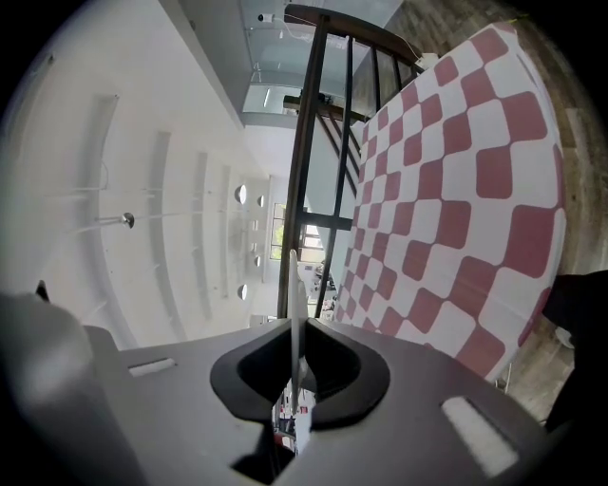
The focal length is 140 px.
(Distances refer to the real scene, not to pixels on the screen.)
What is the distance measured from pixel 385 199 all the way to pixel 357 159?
2078 mm

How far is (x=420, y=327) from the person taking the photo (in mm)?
225

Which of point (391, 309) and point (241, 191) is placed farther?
point (241, 191)

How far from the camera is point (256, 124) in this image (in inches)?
96.97

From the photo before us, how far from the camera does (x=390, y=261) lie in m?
0.35

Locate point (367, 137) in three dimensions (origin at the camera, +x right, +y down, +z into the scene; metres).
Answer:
(0.252, -0.441, 0.475)

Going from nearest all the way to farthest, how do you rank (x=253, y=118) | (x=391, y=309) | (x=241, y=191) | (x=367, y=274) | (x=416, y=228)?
1. (x=416, y=228)
2. (x=391, y=309)
3. (x=367, y=274)
4. (x=253, y=118)
5. (x=241, y=191)

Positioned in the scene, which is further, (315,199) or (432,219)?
(315,199)

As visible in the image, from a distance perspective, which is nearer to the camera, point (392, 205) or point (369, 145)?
point (392, 205)

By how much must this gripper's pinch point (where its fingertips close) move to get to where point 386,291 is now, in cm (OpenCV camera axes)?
(22.8, 7.3, 24.6)

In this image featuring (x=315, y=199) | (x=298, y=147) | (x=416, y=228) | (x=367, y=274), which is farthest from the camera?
(x=315, y=199)

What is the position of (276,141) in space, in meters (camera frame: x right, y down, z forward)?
(-0.691, -2.575, 3.083)

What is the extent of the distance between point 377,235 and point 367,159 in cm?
30.8

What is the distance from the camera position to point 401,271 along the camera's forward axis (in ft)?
1.01

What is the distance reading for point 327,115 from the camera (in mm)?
1782

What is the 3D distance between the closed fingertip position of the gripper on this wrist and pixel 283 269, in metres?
0.58

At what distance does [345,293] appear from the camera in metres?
0.59

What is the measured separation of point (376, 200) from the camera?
0.43 meters

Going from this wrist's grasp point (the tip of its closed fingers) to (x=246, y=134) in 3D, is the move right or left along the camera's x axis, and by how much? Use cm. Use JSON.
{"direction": "left", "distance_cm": 134.9}

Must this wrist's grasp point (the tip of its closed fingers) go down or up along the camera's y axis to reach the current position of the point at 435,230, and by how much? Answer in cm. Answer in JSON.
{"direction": "up", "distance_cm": 8.3}

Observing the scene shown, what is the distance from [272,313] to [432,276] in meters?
6.50

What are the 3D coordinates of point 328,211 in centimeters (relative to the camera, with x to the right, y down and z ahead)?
(34.4, -50.7, 206.7)

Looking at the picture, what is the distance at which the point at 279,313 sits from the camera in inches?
28.60

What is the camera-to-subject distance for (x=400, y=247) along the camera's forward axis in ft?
1.05

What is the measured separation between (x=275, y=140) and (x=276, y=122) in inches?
22.06

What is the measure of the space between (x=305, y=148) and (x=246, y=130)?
3.23 meters

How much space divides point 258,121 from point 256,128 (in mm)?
172
